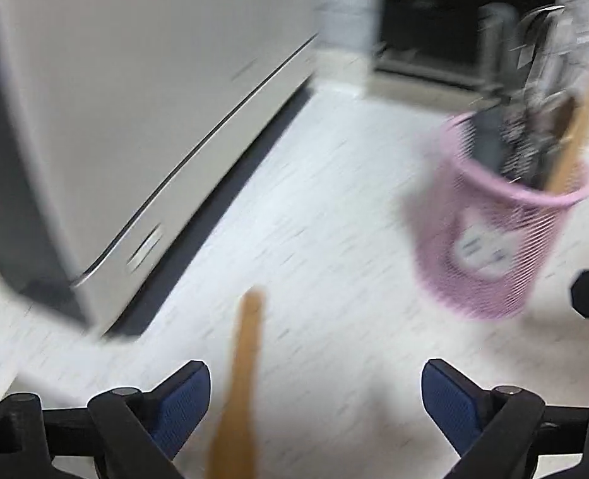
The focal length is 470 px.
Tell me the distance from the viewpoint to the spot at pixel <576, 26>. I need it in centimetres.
37.4 cm
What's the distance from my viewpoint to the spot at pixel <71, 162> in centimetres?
17.2 cm
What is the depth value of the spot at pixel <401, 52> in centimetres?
43.7 cm
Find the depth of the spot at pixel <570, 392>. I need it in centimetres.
22.6 cm
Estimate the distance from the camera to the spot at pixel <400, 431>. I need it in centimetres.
21.4 cm
